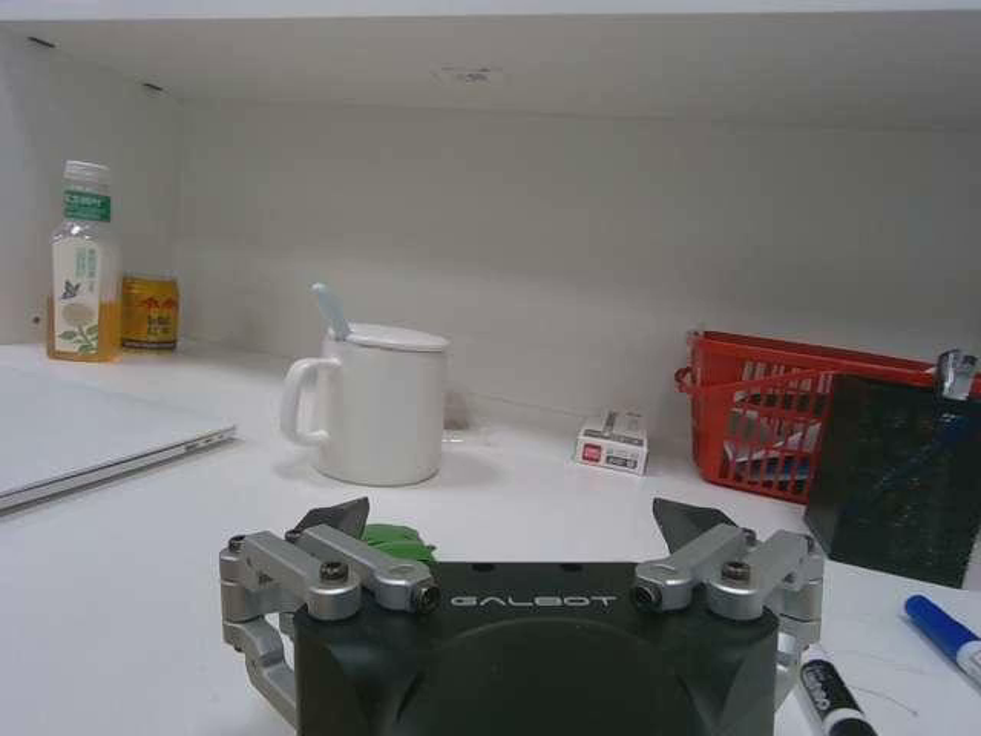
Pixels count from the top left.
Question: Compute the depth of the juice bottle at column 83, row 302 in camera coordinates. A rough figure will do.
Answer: about 24 inches

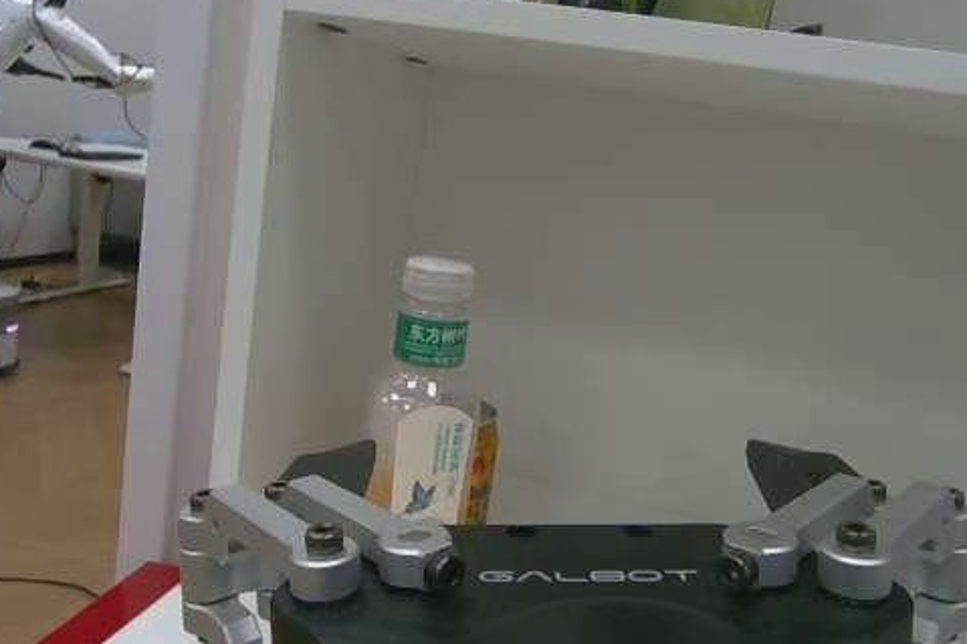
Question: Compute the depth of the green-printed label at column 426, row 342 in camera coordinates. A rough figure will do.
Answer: about 17 inches

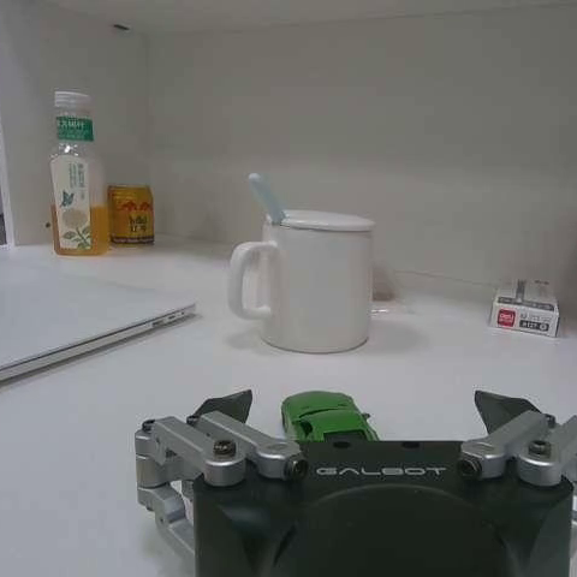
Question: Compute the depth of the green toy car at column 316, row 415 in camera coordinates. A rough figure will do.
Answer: about 8 inches

